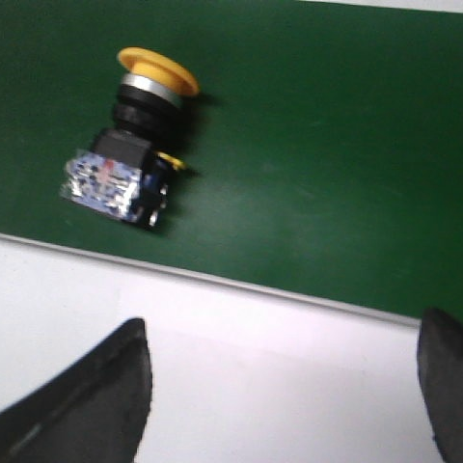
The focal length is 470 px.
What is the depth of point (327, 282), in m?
0.217
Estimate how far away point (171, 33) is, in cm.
25.9
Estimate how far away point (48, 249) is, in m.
0.322
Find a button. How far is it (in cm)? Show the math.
Location: (129, 164)
Edge pixels: (104, 213), (174, 62)
Apparent size = √((174 − 104)² + (213 − 62)²) = 166 px
Real size ≈ 7.6 cm
Distance = focal length × real size ÷ apparent size = 470 × 7.6 ÷ 166 = 21.5 cm
